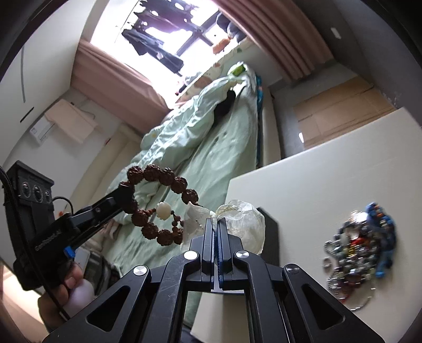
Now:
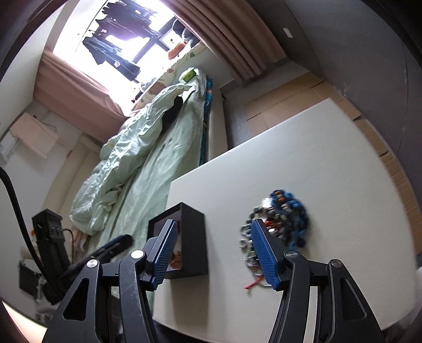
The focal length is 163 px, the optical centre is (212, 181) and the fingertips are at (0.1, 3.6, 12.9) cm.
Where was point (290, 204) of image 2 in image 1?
[386, 221]
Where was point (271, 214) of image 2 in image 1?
[364, 230]
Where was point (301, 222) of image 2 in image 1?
[391, 241]
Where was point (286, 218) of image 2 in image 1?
[381, 236]
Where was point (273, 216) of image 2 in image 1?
[366, 232]
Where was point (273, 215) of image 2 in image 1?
[366, 232]
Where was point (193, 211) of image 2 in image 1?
[268, 218]
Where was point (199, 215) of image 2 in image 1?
[273, 223]
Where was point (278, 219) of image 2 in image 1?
[371, 236]
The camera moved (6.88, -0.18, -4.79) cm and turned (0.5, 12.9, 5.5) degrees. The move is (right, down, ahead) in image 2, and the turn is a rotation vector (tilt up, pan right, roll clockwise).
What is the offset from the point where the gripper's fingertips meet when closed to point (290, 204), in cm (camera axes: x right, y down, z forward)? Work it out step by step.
Same point in image 1: (386, 221)
Lens distortion: too large to triangulate
Depth ≈ 18.0 cm
Right of the camera ≈ 9.4 cm
Down from the camera ≈ 2.8 cm
From the fingertips = (right, down, depth) - fingertips = (9.4, 2.8, 18.0) - (0.1, 3.6, 12.9) = (9.3, -0.8, 5.1) cm
Between the fingers? no
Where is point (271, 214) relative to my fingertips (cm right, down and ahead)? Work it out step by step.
Same point in image 1: (364, 230)
Lens distortion: too large to triangulate
Depth ≈ 19.7 cm
Right of the camera ≈ 7.4 cm
Down from the camera ≈ 4.2 cm
From the fingertips = (right, down, depth) - fingertips = (7.4, 4.2, 19.7) - (0.1, 3.6, 12.9) = (7.3, 0.6, 6.8) cm
Between the fingers? no
